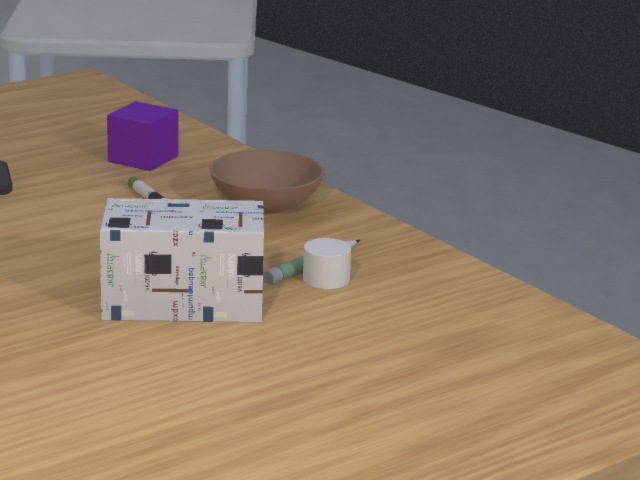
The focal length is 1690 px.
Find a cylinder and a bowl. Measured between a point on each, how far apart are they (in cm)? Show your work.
Cylinder: at (326, 263), depth ~ 133.2 cm
Bowl: at (267, 176), depth ~ 153.8 cm
Difference in the image plane ~ 9.3 cm
Depth difference = 153.8 - 133.2 = 20.6 cm
Total distance = sqrt(difference in the image plane**2 + depth difference**2) = sqrt(9.3**2 + 20.6**2) = 22.6 cm
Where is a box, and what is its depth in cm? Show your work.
Position in the image: (182, 260)
Edges: (100, 259), (262, 261)
Span in pixels = sqrt((262 - 100)**2 + (261 - 259)**2) = 162 px
True span ~ 12.0 cm
Distance = focal length * true span / span in pixels = 1690 * 12.0 / 162 = 125.2 cm
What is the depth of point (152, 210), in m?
1.285
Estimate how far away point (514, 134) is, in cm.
394.5
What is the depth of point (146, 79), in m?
4.244
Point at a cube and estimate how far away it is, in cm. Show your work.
Position in the image: (142, 135)
Edges: (107, 136), (177, 136)
Span in pixels = 177 - 107 = 70 px
True span ~ 6.6 cm
Distance = focal length * true span / span in pixels = 1690 * 6.6 / 70 = 159.3 cm
